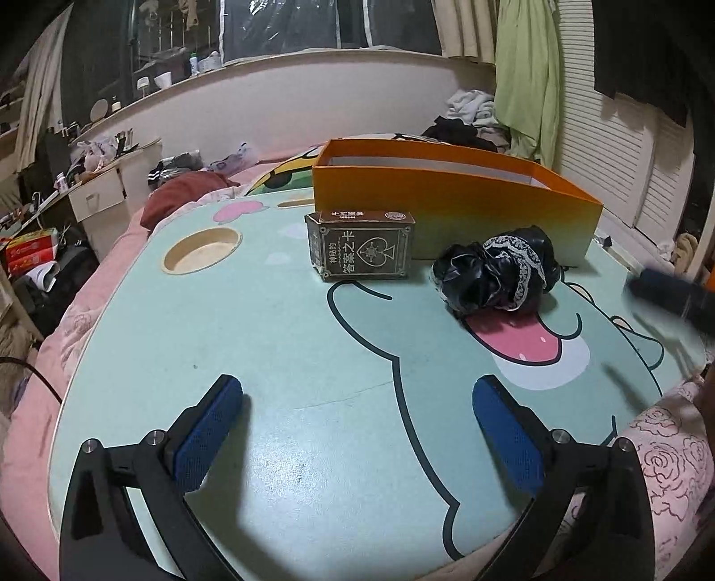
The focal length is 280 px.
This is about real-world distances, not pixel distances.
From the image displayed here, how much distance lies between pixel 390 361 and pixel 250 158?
1.416 metres

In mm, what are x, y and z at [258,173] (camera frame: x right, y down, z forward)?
(-440, -583, 1110)

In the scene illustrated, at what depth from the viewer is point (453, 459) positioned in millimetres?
95

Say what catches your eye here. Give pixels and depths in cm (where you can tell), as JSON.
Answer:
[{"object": "black bag", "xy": [496, 273], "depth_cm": 13.6}, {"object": "red printed carton", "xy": [31, 250]}, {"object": "cream curved window ledge", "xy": [290, 56]}, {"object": "card box", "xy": [363, 246], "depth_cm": 16.6}, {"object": "pink rose-patterned bedspread", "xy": [662, 446]}, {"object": "mint-green cartoon-printed table", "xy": [268, 357], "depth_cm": 13.6}]

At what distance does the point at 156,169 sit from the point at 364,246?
1451mm

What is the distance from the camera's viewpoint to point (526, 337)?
143mm

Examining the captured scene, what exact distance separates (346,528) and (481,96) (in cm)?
163.2

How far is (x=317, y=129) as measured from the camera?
47.41 inches

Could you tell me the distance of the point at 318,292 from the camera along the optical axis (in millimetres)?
174

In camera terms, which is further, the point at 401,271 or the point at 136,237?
the point at 136,237

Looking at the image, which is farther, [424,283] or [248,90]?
[248,90]

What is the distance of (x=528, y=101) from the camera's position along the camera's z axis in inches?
30.00

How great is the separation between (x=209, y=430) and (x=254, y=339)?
0.069 meters

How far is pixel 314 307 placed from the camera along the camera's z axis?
6.47 inches

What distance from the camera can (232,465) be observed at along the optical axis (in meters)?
0.092

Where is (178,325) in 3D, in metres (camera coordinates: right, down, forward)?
(-0.114, 0.016, 0.152)

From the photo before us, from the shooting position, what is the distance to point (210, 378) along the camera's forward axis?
12.5cm

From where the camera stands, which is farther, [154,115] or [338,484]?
[154,115]
